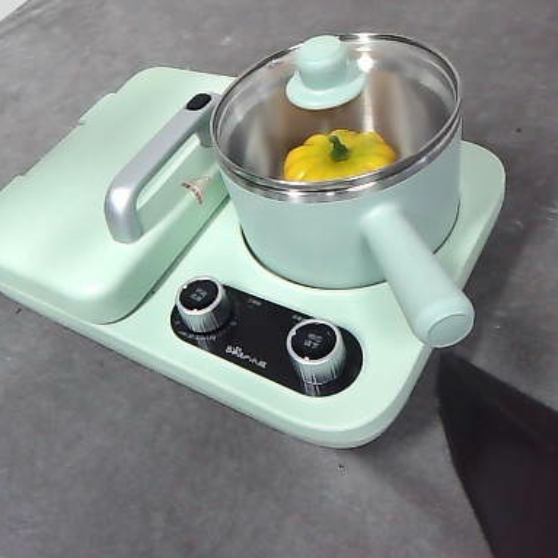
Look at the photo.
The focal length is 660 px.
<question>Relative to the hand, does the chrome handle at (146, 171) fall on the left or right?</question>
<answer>Left</answer>
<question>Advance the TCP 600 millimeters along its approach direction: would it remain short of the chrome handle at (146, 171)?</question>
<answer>No</answer>
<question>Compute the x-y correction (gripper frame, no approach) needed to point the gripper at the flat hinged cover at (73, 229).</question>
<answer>Left 10.0 centimeters / down 11.1 centimeters</answer>
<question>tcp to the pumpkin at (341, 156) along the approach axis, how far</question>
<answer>30.4 centimeters</answer>
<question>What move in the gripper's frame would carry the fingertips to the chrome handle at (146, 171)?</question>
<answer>Left 4.4 centimeters / down 6.3 centimeters / forward 33.9 centimeters</answer>
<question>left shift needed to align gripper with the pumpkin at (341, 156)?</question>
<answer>No</answer>
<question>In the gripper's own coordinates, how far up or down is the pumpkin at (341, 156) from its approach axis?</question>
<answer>Down 4.3 centimeters</answer>
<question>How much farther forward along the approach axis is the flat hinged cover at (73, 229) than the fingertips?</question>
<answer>34.7 centimeters</answer>
